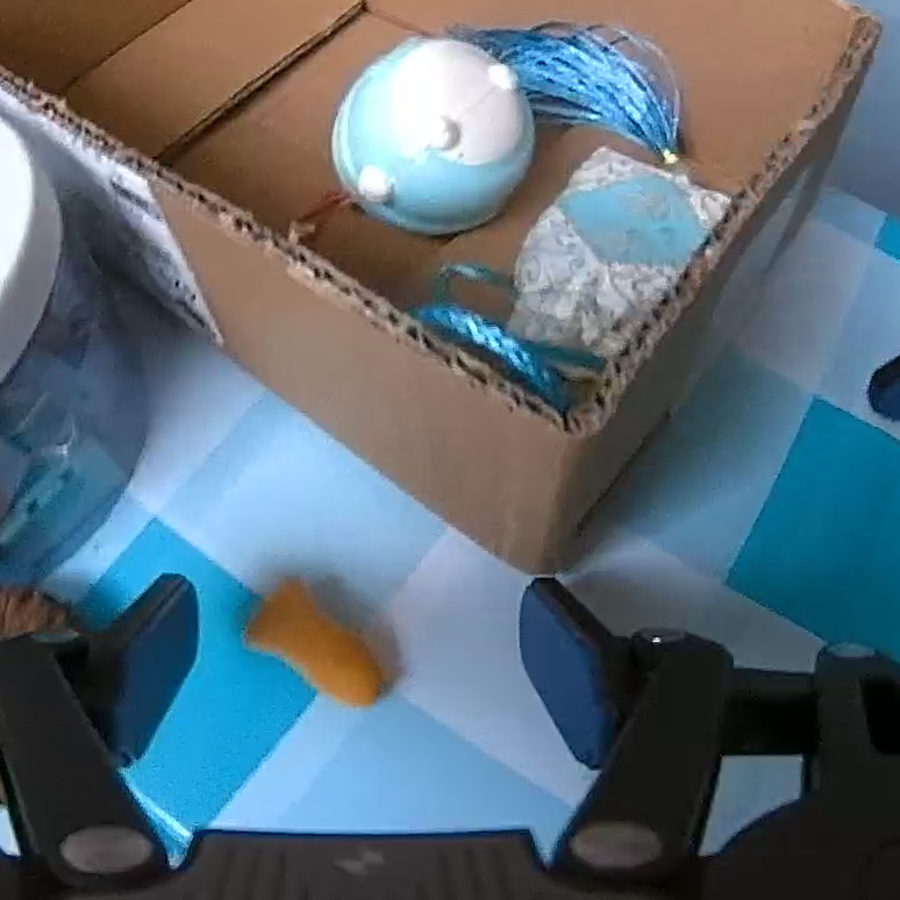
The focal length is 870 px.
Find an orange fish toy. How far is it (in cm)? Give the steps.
Pixel: (316, 644)
Edge pixels: (262, 603), (370, 703)
Size in the image = sqrt((370 - 262)^2 + (703 - 603)^2) = 147 px
True size: about 2.9 cm
Distance = focal length * true size / size in the image = 870 * 2.9 / 147 = 17.2 cm
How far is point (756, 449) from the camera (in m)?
0.185
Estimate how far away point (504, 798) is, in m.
0.153
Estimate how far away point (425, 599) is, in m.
0.177
